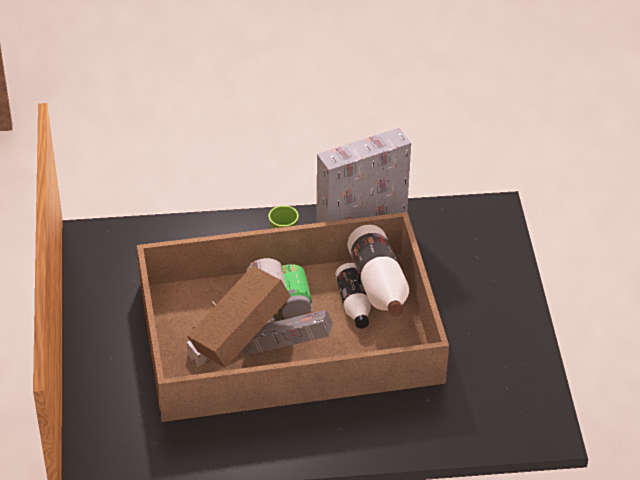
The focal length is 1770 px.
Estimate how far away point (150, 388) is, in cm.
370.5
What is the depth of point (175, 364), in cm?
374.8
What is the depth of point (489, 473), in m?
3.58
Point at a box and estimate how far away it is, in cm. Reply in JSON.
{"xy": [239, 316], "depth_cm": 363.0}
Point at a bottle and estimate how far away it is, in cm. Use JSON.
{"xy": [353, 294], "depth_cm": 381.9}
